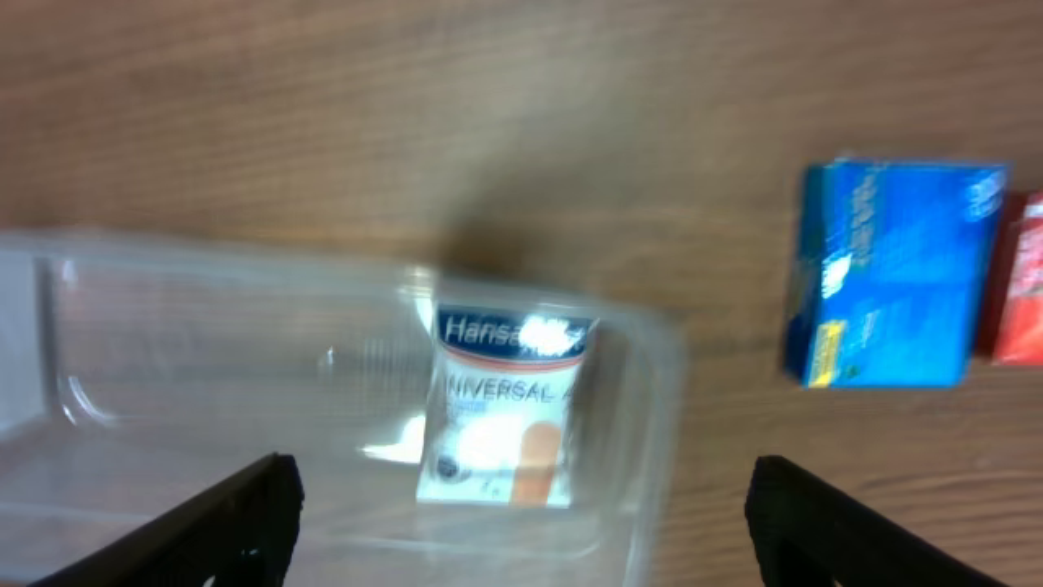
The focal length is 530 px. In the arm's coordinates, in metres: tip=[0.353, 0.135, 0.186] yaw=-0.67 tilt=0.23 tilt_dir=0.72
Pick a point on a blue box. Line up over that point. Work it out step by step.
Blue box: pixel (900, 217)
Spot straight below the gripper: (503, 282)
Gap right in the image ≈ 0.190 m
Gap up in the image ≈ 0.038 m
Image right, in the arm's axes = (cos(yaw), sin(yaw)) = (cos(-0.67), sin(-0.67)) = (0.784, -0.621)
Image up, in the arm's axes = (-sin(yaw), cos(yaw)) = (0.621, 0.784)
Move = gap right × image right + gap up × image up = 0.190 × (0.784, -0.621) + 0.038 × (0.621, 0.784) = (0.173, -0.088) m
New position = tip + move = (0.353, 0.135) + (0.173, -0.088) = (0.526, 0.047) m
Distance to move = √(0.173² + (-0.088)²) = 0.194 m
Lined up before the move (within 0.02 m)? 0.194 ≥ 0.02, so no
